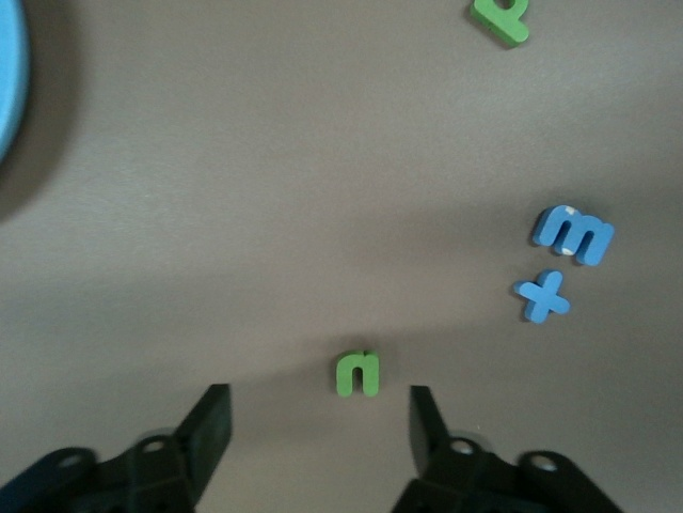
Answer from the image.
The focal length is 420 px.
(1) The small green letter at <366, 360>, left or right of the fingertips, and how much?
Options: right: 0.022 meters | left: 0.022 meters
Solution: right: 0.022 meters
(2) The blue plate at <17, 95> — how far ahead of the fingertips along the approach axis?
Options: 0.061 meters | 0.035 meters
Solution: 0.035 meters
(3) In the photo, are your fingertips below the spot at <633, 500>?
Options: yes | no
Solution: no
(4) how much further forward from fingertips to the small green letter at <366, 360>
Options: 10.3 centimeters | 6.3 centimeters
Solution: 6.3 centimeters
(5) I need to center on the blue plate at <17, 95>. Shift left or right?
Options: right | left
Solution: left
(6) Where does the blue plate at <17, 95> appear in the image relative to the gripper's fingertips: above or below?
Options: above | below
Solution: above
